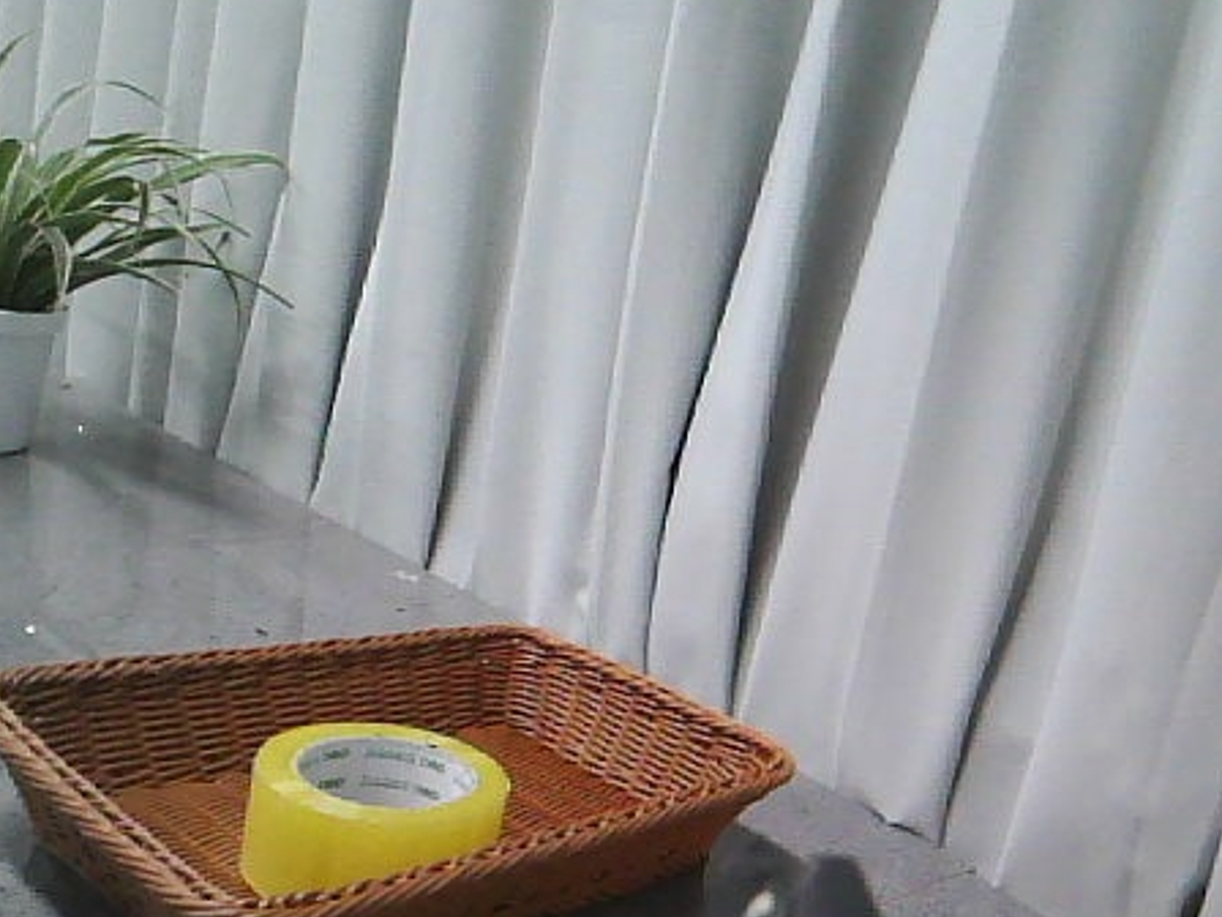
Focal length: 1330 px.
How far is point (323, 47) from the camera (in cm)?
115.2
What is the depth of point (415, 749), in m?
0.635
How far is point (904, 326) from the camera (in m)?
0.794
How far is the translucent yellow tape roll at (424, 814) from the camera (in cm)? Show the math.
Actual size ≈ 10.3 cm
Edge pixels: (249, 809), (503, 809)
Apparent size = 503 − 249 = 254 px
Depth = focal length × actual size / apparent size = 1330 × 10.3 / 254 = 53.9 cm
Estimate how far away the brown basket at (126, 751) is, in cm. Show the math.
Actual size ≈ 33.3 cm
Edge pixels: (43, 844), (785, 779)
Apparent size = √((785 − 43)² + (844 − 779)²) = 745 px
Depth = focal length × actual size / apparent size = 1330 × 33.3 / 745 = 59.4 cm
